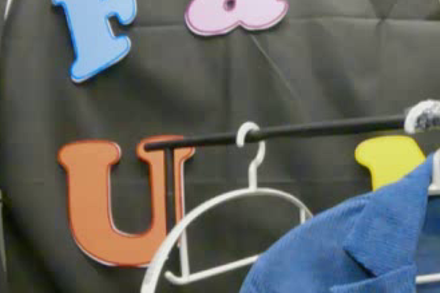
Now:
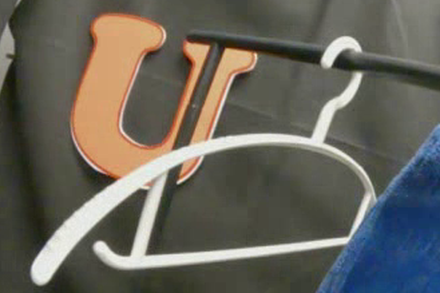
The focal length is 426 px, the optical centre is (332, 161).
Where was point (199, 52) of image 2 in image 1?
[151, 155]
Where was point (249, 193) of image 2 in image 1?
[226, 238]
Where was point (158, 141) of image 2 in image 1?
[146, 227]
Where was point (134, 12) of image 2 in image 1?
[87, 137]
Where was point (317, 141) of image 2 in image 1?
[254, 188]
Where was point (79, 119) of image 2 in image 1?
[79, 231]
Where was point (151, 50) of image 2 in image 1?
[113, 162]
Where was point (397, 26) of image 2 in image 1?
[285, 85]
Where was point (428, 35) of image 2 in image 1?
[309, 83]
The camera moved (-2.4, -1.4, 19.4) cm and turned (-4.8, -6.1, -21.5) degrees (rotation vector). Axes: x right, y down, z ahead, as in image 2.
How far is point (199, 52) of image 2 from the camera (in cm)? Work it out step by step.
In image 1: (151, 155)
Lens distortion: too large to triangulate
Estimated depth ~ 57.6 cm
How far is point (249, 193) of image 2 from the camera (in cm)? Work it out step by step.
In image 1: (226, 238)
Lens distortion: too large to triangulate
Estimated depth ~ 57.9 cm
